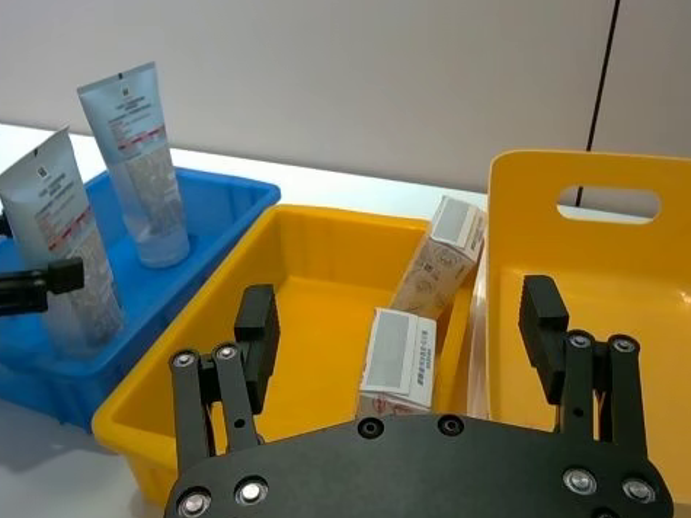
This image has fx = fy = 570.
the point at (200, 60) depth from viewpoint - 628 millimetres
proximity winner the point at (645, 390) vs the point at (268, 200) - The point at (645, 390)
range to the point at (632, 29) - 447 millimetres
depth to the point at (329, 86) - 587 millimetres
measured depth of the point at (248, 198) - 494 millimetres
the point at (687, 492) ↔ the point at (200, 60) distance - 587 millimetres
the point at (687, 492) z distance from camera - 310 millimetres
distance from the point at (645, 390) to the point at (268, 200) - 309 millimetres
